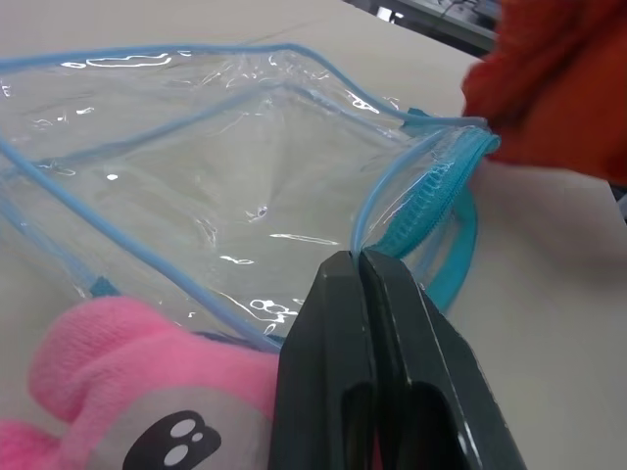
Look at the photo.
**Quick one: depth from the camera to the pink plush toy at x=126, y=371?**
Around 7.4 centimeters.

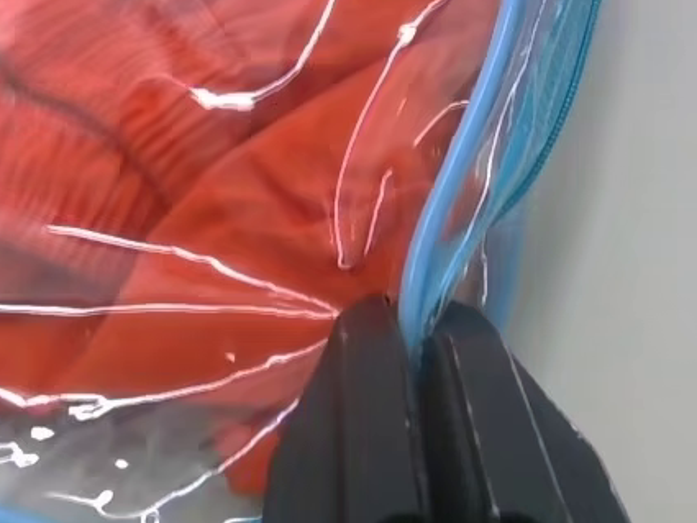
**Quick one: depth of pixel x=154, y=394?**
Around 10.5 centimeters.

